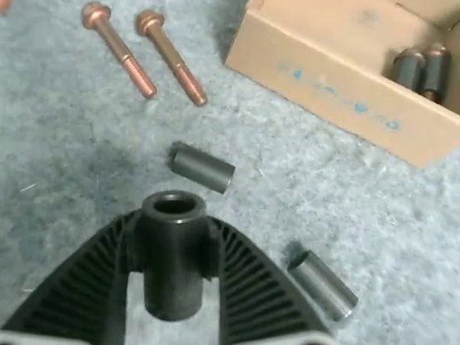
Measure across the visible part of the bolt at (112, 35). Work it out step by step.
Actual span: about 6.9 cm
Edges: (86, 5), (152, 83)
Apparent span = sqrt((152 - 86)^2 + (83 - 5)^2) = 102 px
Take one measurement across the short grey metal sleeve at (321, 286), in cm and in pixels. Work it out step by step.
Actual span: about 1.6 cm
Edges: (311, 296), (334, 275)
Apparent span = sqrt((334 - 311)^2 + (296 - 275)^2) = 31 px
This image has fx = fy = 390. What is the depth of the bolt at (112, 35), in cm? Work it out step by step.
Distance = focal length * actual span / apparent span = 390 * 6.9 / 102 = 26.4 cm
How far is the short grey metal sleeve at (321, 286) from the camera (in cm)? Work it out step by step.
Distance = focal length * actual span / apparent span = 390 * 1.6 / 31 = 20.1 cm
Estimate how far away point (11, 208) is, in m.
0.202
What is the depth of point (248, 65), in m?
0.259
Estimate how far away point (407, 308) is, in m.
0.218
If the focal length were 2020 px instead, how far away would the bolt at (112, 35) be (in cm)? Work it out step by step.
Distance = focal length * actual span / apparent span = 2020 * 6.9 / 102 = 136.6 cm
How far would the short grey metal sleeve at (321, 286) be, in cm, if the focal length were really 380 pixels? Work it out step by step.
Distance = focal length * actual span / apparent span = 380 * 1.6 / 31 = 19.6 cm
